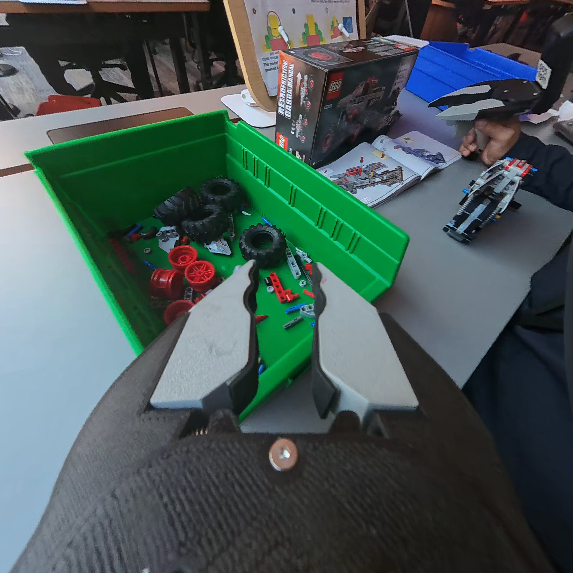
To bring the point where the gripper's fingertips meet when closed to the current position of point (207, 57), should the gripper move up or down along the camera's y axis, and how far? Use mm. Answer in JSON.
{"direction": "up", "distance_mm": 1563}

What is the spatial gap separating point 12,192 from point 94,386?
0.32 m

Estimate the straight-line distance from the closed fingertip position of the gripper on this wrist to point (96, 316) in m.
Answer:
0.22

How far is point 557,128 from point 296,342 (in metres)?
0.95

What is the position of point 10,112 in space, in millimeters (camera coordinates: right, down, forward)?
(-1513, -957, 1318)

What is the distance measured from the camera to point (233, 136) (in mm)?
313

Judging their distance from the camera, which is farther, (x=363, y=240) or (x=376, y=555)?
(x=363, y=240)

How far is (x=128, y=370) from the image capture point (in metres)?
0.07

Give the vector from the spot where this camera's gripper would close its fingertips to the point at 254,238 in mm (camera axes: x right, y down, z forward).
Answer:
(-40, -44, 145)

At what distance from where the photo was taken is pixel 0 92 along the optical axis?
1.97 m

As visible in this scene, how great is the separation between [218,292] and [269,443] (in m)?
0.07

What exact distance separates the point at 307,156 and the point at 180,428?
439 millimetres

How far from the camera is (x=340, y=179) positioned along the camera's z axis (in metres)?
0.42

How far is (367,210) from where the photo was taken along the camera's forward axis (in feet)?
0.72

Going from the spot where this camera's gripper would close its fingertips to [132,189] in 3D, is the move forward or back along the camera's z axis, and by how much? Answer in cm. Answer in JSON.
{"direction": "forward", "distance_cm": 13.6}

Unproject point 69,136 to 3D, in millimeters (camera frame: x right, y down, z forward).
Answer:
(-374, -259, 415)

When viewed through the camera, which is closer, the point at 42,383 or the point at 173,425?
the point at 173,425

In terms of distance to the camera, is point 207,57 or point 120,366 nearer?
point 120,366

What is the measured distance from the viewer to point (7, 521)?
15.8 cm

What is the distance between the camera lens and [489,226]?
39.2cm

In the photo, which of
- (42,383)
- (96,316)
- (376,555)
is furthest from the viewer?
(96,316)

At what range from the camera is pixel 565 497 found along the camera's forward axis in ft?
0.65

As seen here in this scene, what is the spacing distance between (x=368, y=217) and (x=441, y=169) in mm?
384

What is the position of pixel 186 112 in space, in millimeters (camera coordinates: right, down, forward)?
(-211, -370, 510)

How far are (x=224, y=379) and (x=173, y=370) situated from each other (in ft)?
0.05

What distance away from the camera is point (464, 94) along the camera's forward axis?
43.4 centimetres

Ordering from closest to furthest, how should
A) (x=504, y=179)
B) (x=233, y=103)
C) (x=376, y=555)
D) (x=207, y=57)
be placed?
(x=376, y=555) < (x=504, y=179) < (x=233, y=103) < (x=207, y=57)
